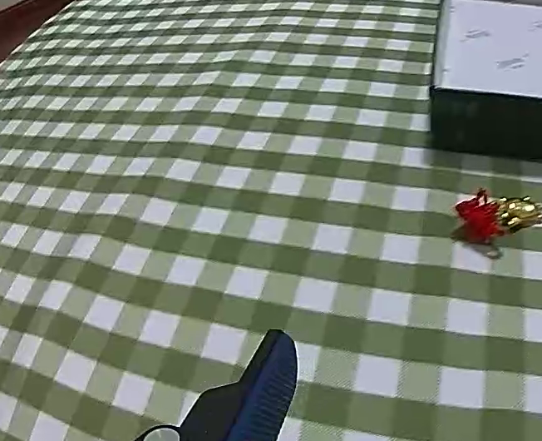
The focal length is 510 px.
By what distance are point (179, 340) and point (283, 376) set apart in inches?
3.49

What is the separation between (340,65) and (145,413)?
0.234m

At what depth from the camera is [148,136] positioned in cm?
29.1

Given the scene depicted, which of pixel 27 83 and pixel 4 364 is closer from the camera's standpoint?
pixel 4 364

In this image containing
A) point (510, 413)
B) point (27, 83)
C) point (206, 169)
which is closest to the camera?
point (510, 413)

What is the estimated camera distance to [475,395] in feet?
0.498

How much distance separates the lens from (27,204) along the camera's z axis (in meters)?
0.271

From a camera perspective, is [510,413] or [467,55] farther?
[467,55]

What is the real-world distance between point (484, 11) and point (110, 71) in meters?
0.288

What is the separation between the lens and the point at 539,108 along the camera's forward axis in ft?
0.657

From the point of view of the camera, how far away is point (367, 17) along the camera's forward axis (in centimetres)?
35.7

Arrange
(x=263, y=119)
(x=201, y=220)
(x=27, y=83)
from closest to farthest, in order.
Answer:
(x=201, y=220) → (x=263, y=119) → (x=27, y=83)

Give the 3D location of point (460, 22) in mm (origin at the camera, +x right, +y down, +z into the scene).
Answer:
(130, -144, 329)

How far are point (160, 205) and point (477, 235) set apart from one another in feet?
0.485

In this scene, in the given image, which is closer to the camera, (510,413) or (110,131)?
(510,413)

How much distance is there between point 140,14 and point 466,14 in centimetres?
29.2

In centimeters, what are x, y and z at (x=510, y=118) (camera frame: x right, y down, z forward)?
(10.7, -4.7, 21.0)

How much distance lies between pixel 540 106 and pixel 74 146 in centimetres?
26.4

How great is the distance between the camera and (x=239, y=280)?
206 mm

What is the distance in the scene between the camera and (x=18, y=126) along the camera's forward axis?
33.6 cm

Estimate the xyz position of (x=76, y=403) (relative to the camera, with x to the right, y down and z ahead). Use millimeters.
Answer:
(-79, 68, 179)

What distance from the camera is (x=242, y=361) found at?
180mm

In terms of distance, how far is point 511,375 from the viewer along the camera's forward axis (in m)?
0.153
